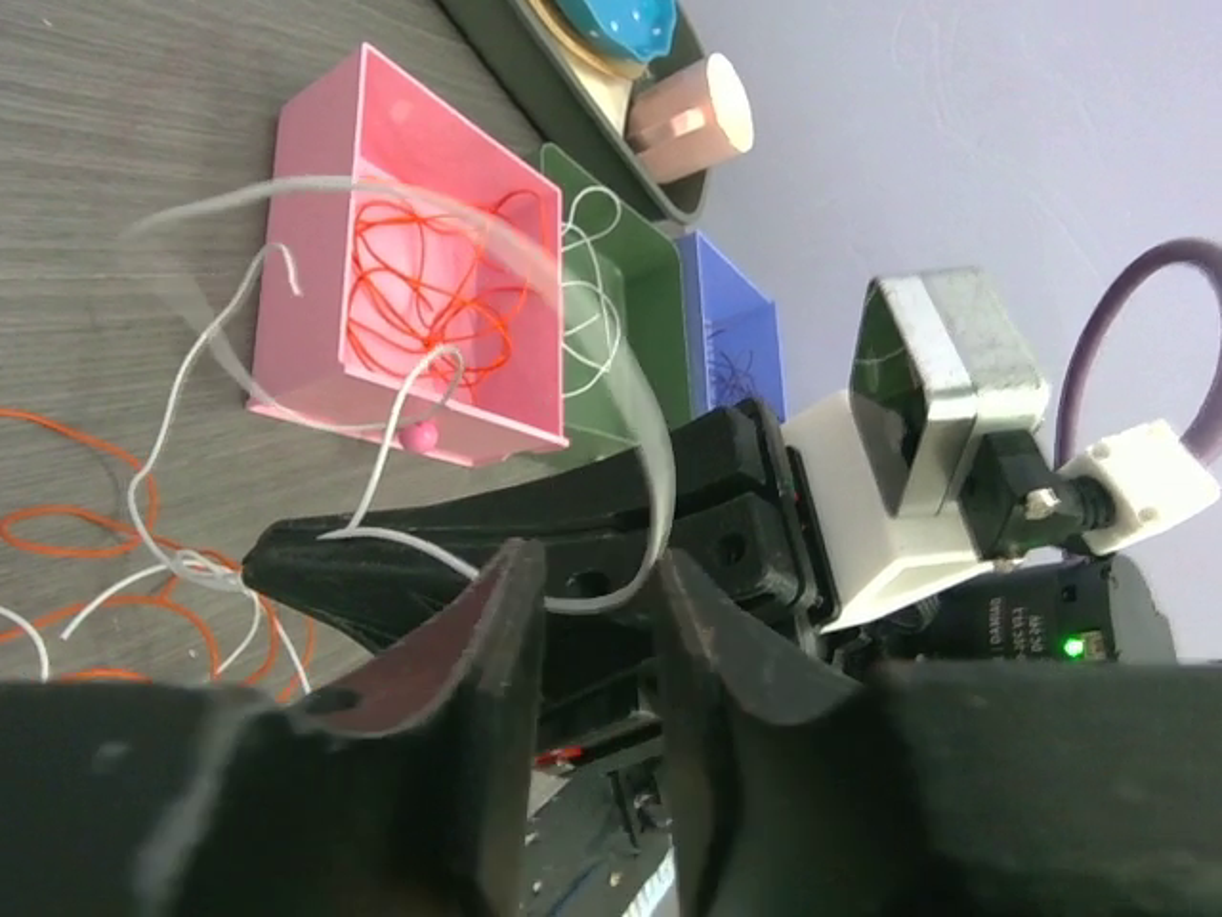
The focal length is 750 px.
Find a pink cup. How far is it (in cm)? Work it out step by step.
Position in the image: (690, 123)
Edge pixels: (668, 78), (712, 165)
Size in the image = sqrt((712 - 668)**2 + (165 - 78)**2) = 97 px
Real size ~ 7.8 cm
Depth = focal length * real size / size in the image = 750 * 7.8 / 97 = 60.3 cm
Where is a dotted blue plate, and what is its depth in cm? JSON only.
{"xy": [631, 29], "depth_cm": 60.8}
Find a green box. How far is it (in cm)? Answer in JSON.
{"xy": [638, 258], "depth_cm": 63.0}
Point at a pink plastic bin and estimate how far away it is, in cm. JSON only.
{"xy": [392, 144], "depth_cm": 41.3}
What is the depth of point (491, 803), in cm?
7.6
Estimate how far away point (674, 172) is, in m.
0.662
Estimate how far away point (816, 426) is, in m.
0.192
